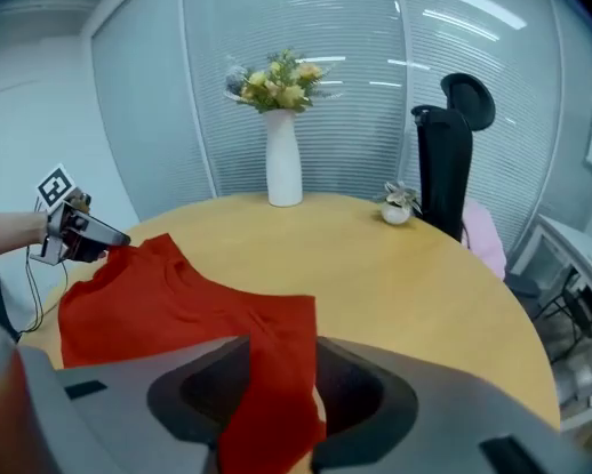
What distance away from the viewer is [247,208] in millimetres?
464

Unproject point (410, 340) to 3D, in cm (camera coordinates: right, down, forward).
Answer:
(12.4, 10.7, 14.7)

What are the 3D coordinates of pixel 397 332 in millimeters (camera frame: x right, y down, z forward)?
(111, 101, 157)

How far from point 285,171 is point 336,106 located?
58.0cm

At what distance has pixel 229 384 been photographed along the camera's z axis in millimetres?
63

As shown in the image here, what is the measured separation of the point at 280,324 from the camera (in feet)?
0.480

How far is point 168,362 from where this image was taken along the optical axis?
4.7 cm

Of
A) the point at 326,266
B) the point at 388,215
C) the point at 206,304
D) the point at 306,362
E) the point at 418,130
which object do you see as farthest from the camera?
the point at 418,130

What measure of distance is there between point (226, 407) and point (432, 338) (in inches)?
8.13

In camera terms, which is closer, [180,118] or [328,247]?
[328,247]

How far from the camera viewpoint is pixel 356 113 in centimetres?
70.7

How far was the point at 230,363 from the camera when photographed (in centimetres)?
6.6

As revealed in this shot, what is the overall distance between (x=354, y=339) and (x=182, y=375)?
0.161 m

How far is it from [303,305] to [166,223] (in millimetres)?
472

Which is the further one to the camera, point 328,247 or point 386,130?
point 386,130

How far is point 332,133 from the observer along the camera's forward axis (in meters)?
0.778

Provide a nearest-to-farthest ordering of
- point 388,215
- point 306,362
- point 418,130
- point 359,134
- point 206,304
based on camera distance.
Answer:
point 306,362 → point 206,304 → point 388,215 → point 418,130 → point 359,134

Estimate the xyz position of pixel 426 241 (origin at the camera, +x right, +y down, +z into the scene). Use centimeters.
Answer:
(26.1, 0.5, 30.2)

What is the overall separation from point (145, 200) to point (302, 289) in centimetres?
169.0

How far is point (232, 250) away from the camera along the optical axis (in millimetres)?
294

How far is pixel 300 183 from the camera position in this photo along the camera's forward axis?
0.448 m

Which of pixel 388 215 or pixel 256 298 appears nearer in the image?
pixel 256 298

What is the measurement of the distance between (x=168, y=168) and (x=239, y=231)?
1.119m
